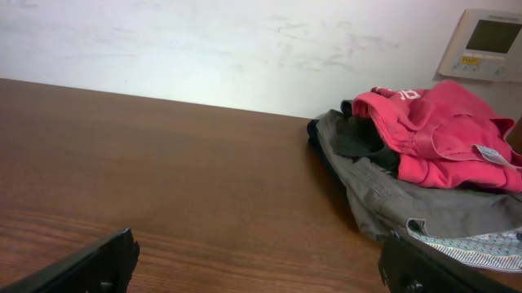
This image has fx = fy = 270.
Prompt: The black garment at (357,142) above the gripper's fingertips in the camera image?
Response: Yes.

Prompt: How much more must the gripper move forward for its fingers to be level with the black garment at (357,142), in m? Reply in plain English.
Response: Depth-wise, along the approach, the black garment at (357,142) lies in front of the fingers by 0.275m.

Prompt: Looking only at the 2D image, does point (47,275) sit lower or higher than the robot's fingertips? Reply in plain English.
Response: In the 2D image, point (47,275) appears lower than the robot's fingertips.

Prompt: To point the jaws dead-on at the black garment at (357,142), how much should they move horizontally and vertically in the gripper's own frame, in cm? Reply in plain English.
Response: To center the black garment at (357,142) on the tool axis, the gripper moves 14.0cm right and 8.2cm down.

